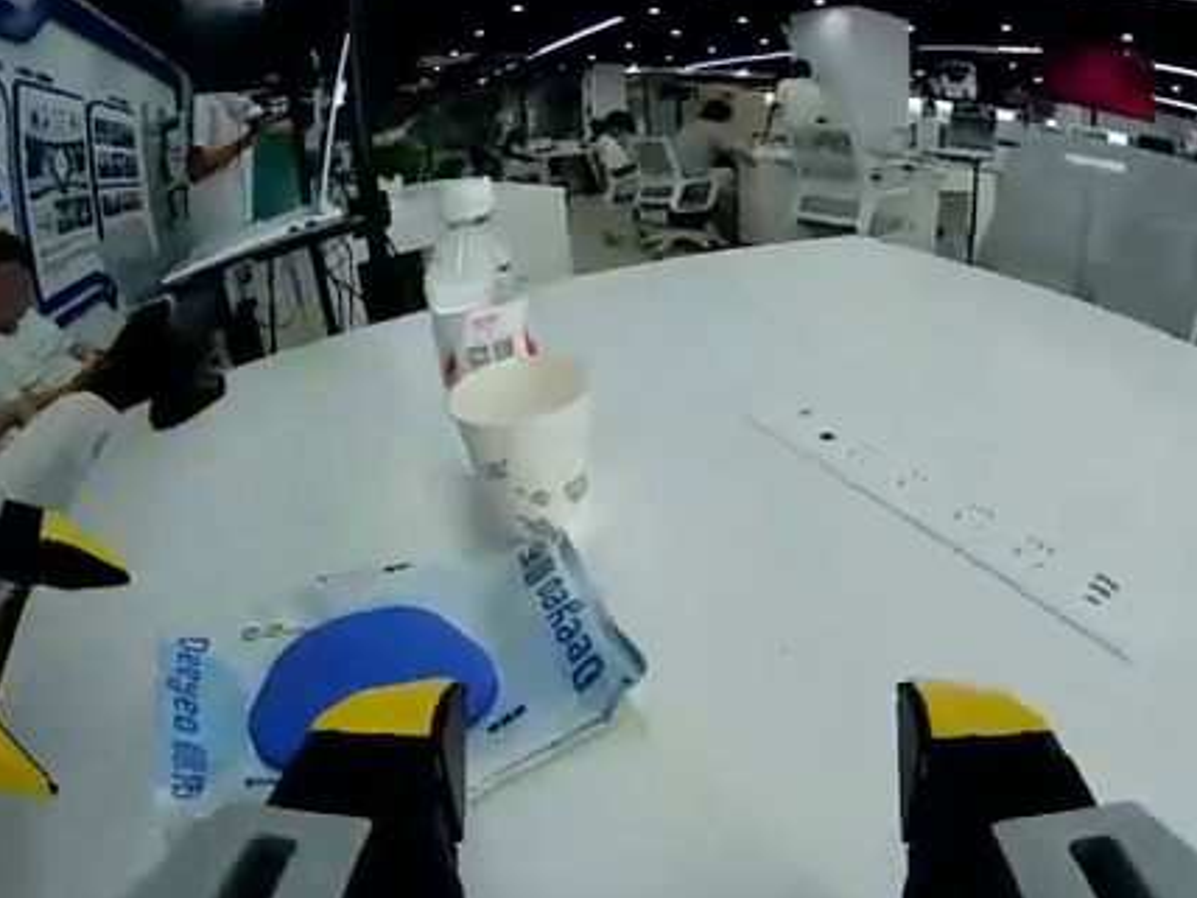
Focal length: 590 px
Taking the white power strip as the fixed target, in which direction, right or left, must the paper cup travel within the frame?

right

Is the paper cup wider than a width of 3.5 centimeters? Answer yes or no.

yes

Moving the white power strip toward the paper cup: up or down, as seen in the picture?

up

